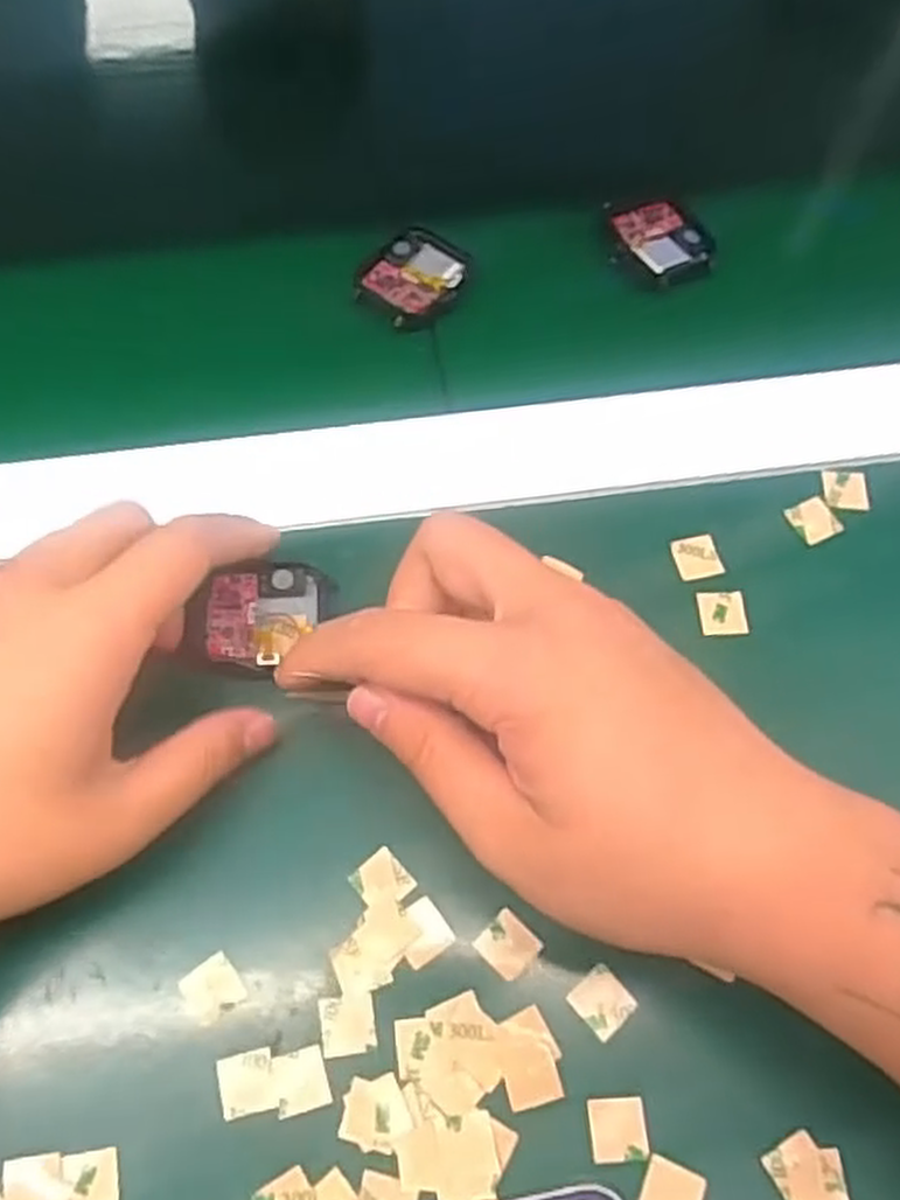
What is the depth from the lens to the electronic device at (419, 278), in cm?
37.4
